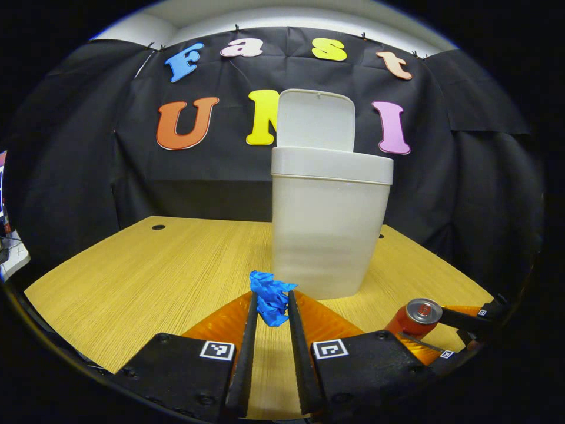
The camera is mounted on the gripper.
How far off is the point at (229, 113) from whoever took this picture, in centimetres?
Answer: Looks like 64.1 centimetres.
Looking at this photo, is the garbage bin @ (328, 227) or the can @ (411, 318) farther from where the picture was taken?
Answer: The farther one is the garbage bin.
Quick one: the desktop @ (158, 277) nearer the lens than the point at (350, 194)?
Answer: no
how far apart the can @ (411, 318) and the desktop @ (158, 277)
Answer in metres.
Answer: My estimate is 0.417 metres.
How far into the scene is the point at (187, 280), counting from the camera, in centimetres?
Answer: Close to 30.9 centimetres.
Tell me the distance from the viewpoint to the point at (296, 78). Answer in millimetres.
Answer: Maybe 617 millimetres.
